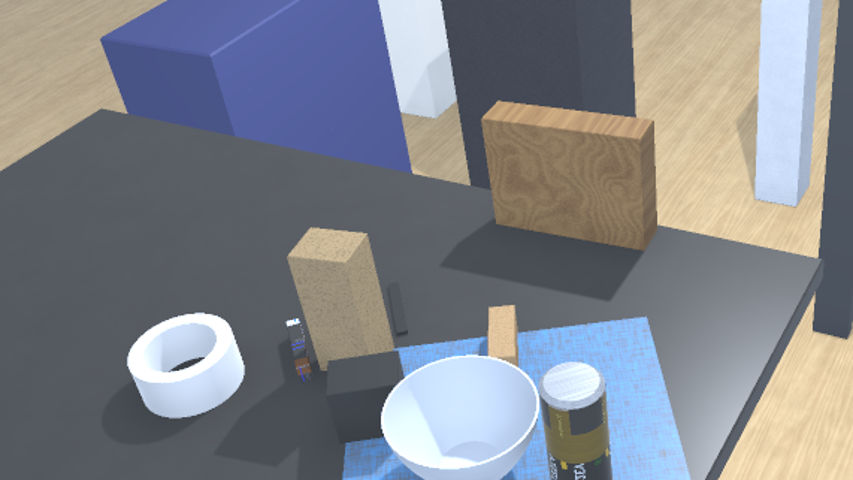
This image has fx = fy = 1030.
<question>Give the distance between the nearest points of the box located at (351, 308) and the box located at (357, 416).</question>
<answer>3.6cm.</answer>
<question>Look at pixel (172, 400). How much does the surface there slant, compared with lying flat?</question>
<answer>90 deg.</answer>
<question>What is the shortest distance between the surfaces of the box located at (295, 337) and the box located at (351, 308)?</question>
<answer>0.9cm.</answer>
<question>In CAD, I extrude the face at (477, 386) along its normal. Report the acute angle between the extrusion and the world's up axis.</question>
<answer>64 deg.</answer>
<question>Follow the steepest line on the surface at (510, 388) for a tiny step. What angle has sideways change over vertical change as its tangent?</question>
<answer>22 deg.</answer>
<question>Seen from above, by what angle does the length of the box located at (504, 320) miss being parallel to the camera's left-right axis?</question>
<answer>87 deg.</answer>
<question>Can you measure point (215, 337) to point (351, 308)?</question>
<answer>17.7cm.</answer>
